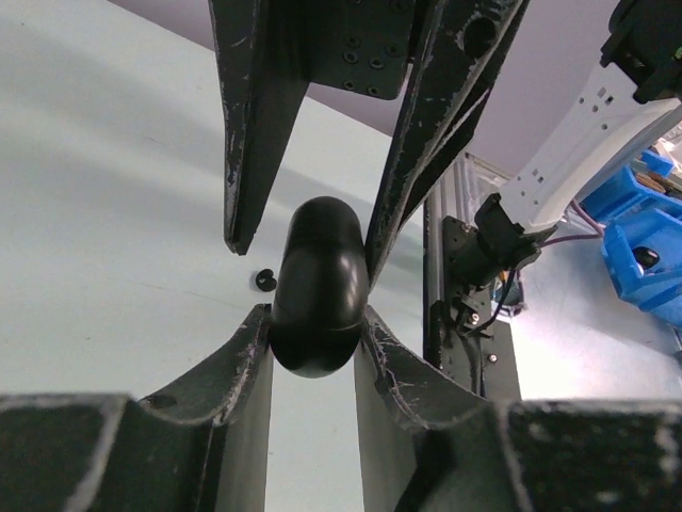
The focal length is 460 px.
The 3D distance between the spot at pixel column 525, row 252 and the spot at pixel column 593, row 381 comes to 0.24 m.
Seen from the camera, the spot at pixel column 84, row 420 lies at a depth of 0.03 m.
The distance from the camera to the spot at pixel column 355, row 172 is 0.70 m.
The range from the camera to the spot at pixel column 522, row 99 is 0.80 m.
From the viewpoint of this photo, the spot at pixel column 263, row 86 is 0.14 m away.
